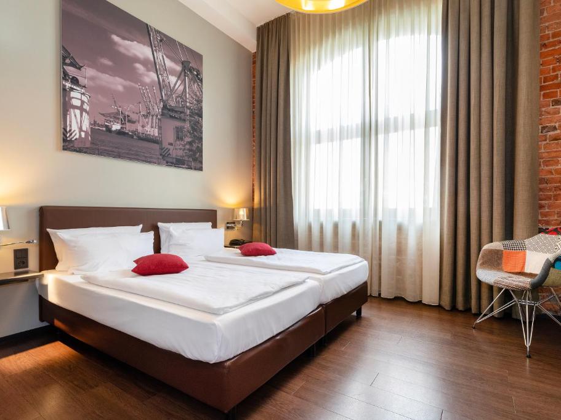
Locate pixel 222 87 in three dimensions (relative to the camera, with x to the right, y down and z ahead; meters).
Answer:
(-0.84, -1.78, 4.48)

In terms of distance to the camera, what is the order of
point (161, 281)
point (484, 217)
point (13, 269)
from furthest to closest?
point (484, 217)
point (13, 269)
point (161, 281)

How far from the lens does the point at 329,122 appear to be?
13.9ft

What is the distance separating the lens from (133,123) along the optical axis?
3268 millimetres

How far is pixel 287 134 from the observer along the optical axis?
14.8 ft

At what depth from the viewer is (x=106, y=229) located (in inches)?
113

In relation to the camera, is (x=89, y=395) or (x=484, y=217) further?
(x=484, y=217)

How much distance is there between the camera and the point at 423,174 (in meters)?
3.52

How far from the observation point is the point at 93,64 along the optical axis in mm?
2924

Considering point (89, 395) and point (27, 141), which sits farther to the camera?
point (27, 141)

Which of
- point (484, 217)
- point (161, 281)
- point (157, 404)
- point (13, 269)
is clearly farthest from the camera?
point (484, 217)

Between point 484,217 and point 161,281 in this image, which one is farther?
point 484,217

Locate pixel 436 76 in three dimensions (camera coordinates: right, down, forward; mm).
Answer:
(1717, -1470, 3449)

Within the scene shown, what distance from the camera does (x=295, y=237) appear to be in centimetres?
449

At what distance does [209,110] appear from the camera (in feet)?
13.9

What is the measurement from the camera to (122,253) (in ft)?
8.89

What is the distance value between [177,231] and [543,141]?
150 inches

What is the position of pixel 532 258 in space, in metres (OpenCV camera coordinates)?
(2.16, 0.42, 2.70)

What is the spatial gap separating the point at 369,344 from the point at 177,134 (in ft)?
10.1

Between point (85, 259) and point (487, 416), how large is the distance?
113 inches

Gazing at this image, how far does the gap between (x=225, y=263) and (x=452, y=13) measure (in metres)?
3.48

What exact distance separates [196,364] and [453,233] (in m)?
2.90

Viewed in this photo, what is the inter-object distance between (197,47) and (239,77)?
2.85 ft
